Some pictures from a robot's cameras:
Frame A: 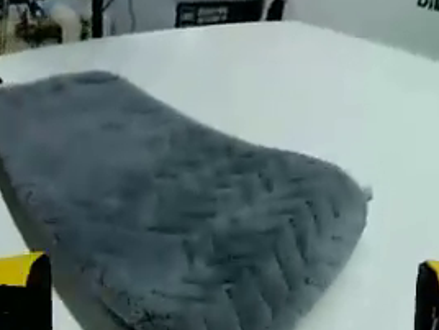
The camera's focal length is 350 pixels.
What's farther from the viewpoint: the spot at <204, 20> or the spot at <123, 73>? The spot at <204, 20>
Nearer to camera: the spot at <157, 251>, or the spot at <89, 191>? The spot at <157, 251>
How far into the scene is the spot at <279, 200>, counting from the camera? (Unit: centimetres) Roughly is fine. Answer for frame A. Approx. 22 centimeters
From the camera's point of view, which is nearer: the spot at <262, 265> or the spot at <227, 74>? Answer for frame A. The spot at <262, 265>
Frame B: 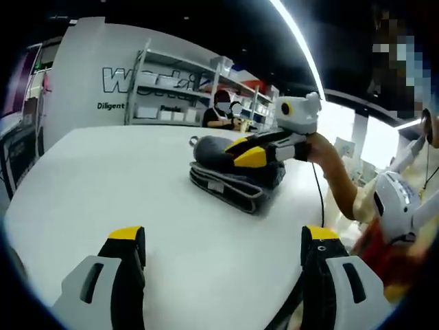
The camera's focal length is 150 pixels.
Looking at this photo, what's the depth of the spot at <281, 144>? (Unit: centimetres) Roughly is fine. Approx. 22 centimeters
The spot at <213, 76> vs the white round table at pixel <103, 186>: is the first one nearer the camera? Nope
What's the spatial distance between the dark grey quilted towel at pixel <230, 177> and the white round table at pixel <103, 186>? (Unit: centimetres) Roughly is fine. Approx. 23 centimeters
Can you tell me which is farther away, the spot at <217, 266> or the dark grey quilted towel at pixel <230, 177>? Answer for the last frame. The dark grey quilted towel at pixel <230, 177>
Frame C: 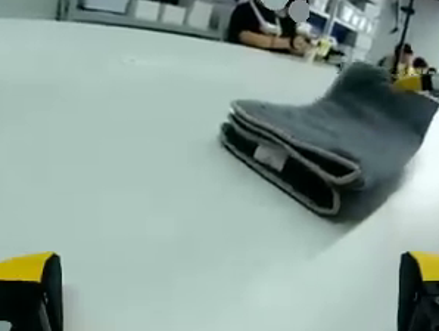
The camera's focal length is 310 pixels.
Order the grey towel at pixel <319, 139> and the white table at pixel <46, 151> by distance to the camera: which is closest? The white table
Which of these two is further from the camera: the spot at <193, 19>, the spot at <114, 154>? The spot at <193, 19>
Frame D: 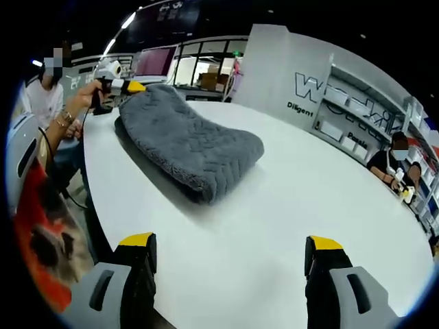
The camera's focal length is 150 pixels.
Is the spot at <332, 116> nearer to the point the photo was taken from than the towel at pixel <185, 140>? Nope
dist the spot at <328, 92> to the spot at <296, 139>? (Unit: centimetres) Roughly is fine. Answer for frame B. Approx. 572 centimeters
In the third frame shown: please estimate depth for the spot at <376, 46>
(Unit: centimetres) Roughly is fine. Approx. 493 centimeters
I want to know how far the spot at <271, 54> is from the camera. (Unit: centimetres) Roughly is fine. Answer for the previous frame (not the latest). Approx. 143 centimeters
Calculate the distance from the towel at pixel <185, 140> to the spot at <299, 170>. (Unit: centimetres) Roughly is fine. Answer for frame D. Approx. 27 centimeters
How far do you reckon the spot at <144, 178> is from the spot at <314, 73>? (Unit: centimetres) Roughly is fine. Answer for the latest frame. Approx. 293 centimeters
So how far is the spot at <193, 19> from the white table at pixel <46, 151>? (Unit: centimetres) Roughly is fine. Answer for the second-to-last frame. Approx. 270 centimeters
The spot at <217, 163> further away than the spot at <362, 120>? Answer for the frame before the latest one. Nope
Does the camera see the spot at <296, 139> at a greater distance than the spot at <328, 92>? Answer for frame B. Nope
